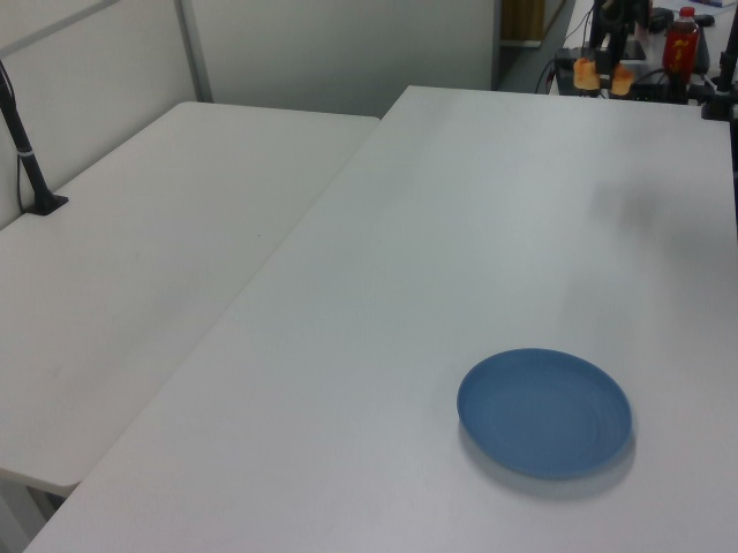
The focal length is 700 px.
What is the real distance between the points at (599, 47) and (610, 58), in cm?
2.8
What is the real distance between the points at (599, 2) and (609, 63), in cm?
10.2
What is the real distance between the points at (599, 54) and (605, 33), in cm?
3.6
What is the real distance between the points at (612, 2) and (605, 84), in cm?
15.3
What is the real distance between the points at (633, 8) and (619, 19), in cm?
2.6
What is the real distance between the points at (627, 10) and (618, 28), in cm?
4.0
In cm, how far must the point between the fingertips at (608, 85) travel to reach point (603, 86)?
1.9
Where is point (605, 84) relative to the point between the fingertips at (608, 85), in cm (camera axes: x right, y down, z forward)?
-1.0, 0.3, -1.9
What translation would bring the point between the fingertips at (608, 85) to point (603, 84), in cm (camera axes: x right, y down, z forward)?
-1.4, 0.3, -1.8
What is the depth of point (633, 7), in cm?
116.4
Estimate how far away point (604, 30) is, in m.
1.191
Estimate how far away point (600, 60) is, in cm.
121.2
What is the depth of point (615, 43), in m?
1.205
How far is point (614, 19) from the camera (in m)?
1.174
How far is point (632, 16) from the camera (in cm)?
117.4
